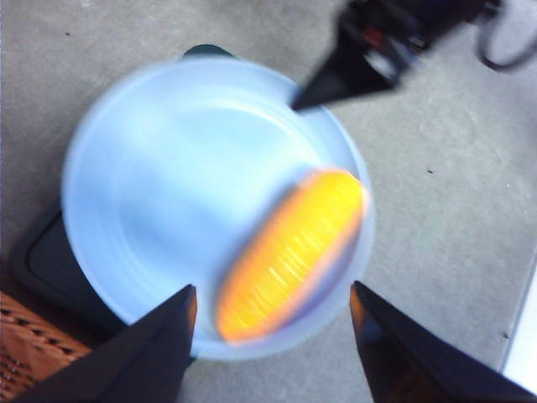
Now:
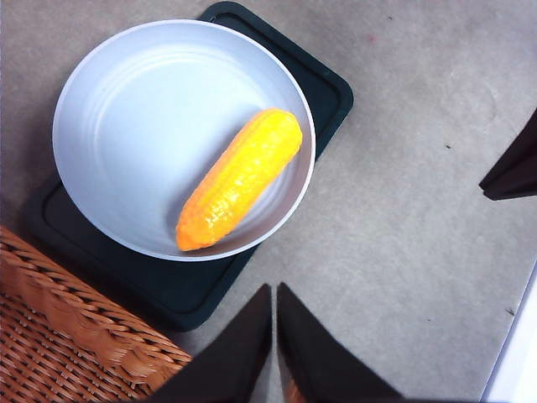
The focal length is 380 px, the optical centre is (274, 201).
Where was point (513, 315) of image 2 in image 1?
[508, 337]
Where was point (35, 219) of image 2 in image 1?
[20, 268]
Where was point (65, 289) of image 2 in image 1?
[46, 340]
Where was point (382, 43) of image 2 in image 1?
hidden
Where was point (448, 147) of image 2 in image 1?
[430, 172]
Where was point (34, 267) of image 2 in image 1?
[15, 320]
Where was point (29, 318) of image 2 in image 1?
[15, 370]
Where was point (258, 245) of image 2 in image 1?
hidden
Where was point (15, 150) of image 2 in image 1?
[0, 200]
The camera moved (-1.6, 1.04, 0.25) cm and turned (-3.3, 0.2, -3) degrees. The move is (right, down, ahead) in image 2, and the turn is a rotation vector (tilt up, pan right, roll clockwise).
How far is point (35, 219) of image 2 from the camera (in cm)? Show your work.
In image 1: (20, 268)
Lens distortion: small
Corrected for the turn = (20, 268) rotated by (3.3, -0.2, 3) degrees = (17, 232)
Disparity in x = 17 − 35 = -18 px
Pixels from centre = 17 − 274 = -257 px
Depth = (focal length × move right − pixels from centre × move ahead) ÷ disparity = (380 × (-1.6) − (-257) × 0.25) ÷ (-18) = (-608 − (-64.25)) ÷ (-18) = -543.75 ÷ (-18) = 30.2 cm
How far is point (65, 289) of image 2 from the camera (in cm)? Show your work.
In image 1: (46, 340)
Lens distortion: small
Corrected for the turn = (46, 340) rotated by (3.3, -0.2, 3) degrees = (42, 304)
Disparity in x = 42 − 65 = -23 px
Pixels from centre = 42 − 274 = -232 px
Depth = (focal length × move right − pixels from centre × move ahead) ÷ disparity = (380 × (-1.6) − (-232) × 0.25) ÷ (-23) = (-608 − (-58)) ÷ (-23) = -550 ÷ (-23) = 23.9 cm
